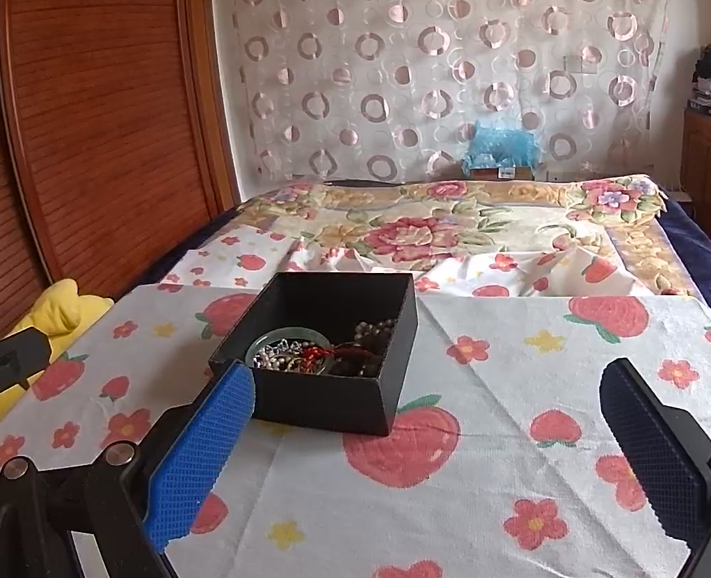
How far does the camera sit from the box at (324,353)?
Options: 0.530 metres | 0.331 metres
0.331 metres
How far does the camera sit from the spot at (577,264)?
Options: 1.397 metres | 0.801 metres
0.801 metres
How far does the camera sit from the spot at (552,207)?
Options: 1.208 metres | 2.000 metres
1.208 metres
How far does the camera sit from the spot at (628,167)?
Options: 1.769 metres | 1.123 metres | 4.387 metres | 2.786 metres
1.769 metres
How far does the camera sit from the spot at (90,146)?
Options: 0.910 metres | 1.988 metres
0.910 metres
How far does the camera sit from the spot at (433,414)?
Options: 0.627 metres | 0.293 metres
0.293 metres
